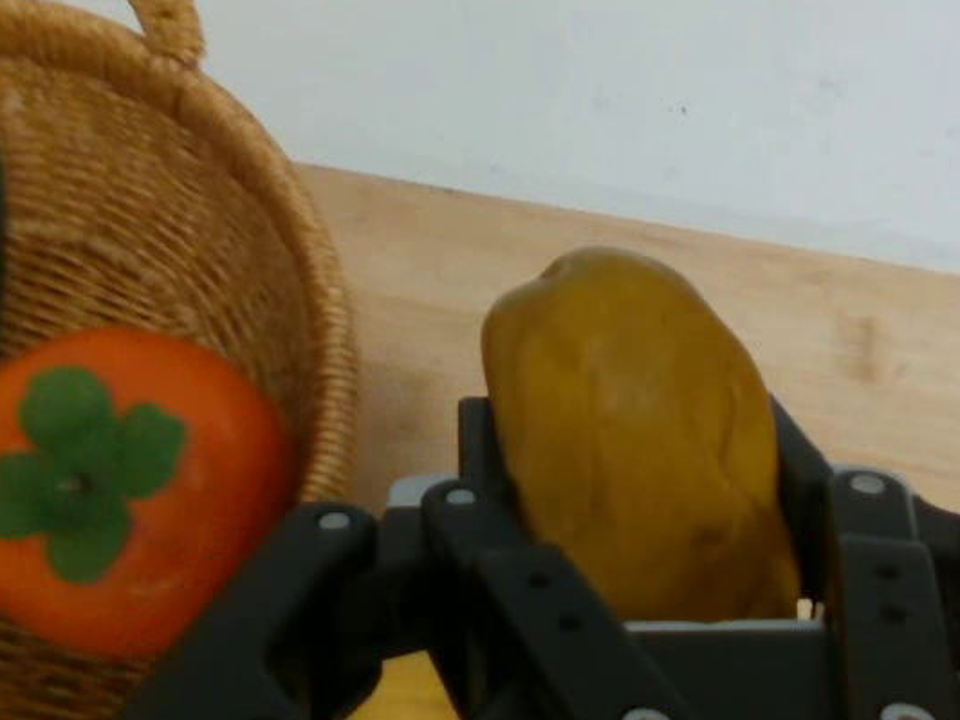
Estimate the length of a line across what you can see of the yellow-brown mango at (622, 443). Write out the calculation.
True size: about 4.1 cm
Endpoints: (506, 462), (773, 419)
Apparent size = sqrt((773 - 506)^2 + (462 - 419)^2) = 270 px
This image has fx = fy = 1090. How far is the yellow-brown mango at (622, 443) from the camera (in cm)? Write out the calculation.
Depth = focal length * true size / apparent size = 1090 * 4.1 / 270 = 16.6 cm
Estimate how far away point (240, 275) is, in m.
0.35
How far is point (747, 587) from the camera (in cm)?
15.2
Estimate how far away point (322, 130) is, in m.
0.41
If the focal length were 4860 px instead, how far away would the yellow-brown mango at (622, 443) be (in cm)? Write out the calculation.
Depth = focal length * true size / apparent size = 4860 * 4.1 / 270 = 73.8 cm
